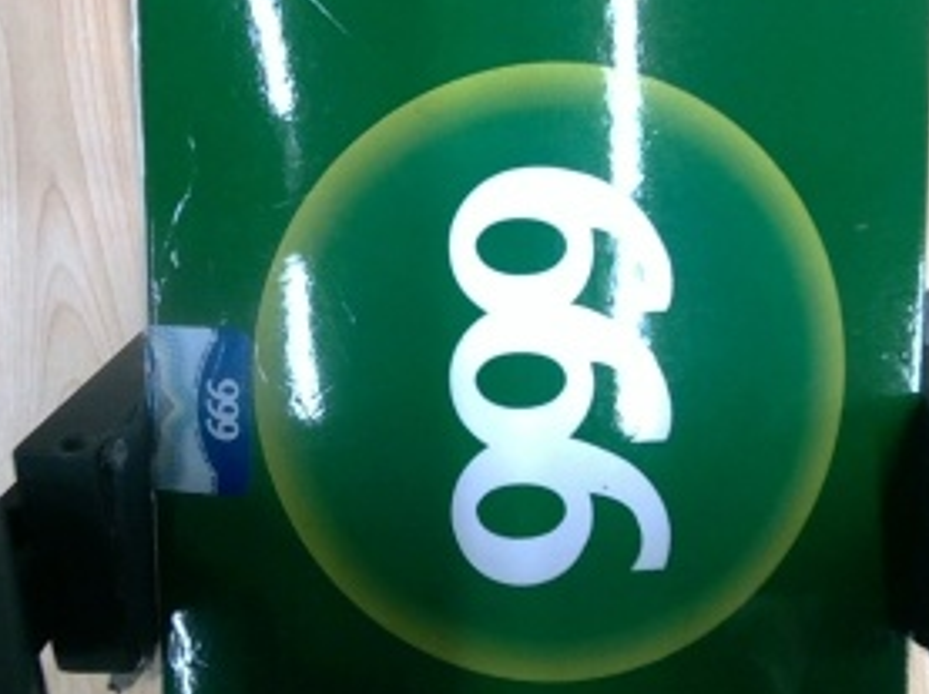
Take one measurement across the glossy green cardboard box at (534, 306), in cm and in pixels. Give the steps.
True size: about 7.7 cm
Edge pixels: (152, 306), (917, 306)
Size in pixels = 917 - 152 = 765 px
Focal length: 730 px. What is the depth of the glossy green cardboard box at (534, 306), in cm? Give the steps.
Distance from the camera = focal length * true size / size in pixels = 730 * 7.7 / 765 = 7.3 cm
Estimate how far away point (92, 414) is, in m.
0.071
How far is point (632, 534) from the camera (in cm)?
7.4
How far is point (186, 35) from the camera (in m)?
0.068
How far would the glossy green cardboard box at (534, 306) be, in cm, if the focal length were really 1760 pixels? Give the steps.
Distance from the camera = focal length * true size / size in pixels = 1760 * 7.7 / 765 = 17.7 cm
